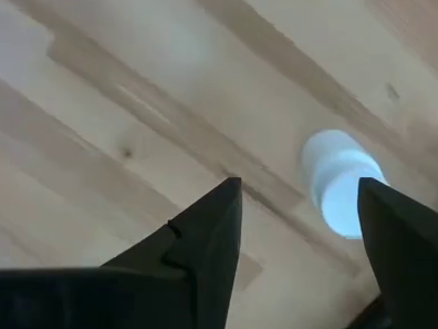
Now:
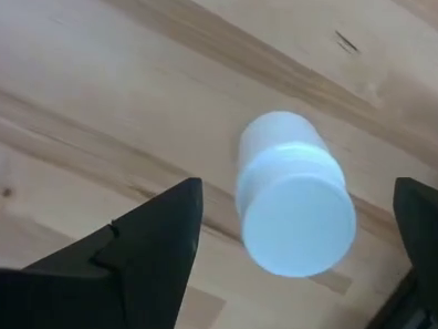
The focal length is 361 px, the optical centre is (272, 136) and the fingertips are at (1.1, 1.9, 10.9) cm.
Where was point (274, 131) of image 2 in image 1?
[335, 145]
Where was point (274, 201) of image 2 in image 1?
[338, 195]
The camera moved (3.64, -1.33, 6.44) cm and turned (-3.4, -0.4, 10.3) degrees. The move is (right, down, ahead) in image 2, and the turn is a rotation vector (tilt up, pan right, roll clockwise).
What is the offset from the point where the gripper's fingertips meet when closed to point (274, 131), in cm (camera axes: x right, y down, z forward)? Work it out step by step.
Match in image 1: (335, 145)
Lens distortion: small
Corrected for the turn = (335, 145) rotated by (3.4, 0.4, -10.3) degrees = (336, 112)
Shift in x = 336 - 274 = 62 px
Pixels from centre = 336 - 272 = 64 px
Depth = (focal length · move right - pixels from centre · move ahead) / shift = (361 · 3.64 - 64 · 6.44) / 62 = (1314.04 - 412.16) / 62 = 901.88 / 62 = 14.5 cm
Right of the camera = (x - centre x) · depth / focal length = (274 - 272) · 14.5 / 361 = 0.1 cm
Down from the camera = (y - centre y) · depth / focal length = (131 - 136) · 14.5 / 361 = -0.2 cm
Offset = (right, down, depth) - fingertips = (0.1, -0.2, 14.5) - (1.1, 1.9, 10.9) = (-1.0, -2.1, 3.6) cm
Between the fingers? no
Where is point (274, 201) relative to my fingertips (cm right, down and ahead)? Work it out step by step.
Match in image 1: (338, 195)
Lens distortion: small
Corrected for the turn = (338, 195) rotated by (3.4, 0.4, -10.3) degrees = (348, 161)
Shift in x = 348 - 274 = 74 px
Pixels from centre = 348 - 272 = 76 px
Depth = (focal length · move right - pixels from centre · move ahead) / shift = (361 · 3.64 - 76 · 6.44) / 74 = (1314.04 - 489.44) / 74 = 824.6 / 74 = 11.1 cm
Right of the camera = (x - centre x) · depth / focal length = (274 - 272) · 11.1 / 361 = 0.1 cm
Down from the camera = (y - centre y) · depth / focal length = (201 - 136) · 11.1 / 361 = 2.0 cm
Offset = (right, down, depth) - fingertips = (0.1, 2.0, 11.1) - (1.1, 1.9, 10.9) = (-1.0, 0.1, 0.2) cm
Between the fingers? yes
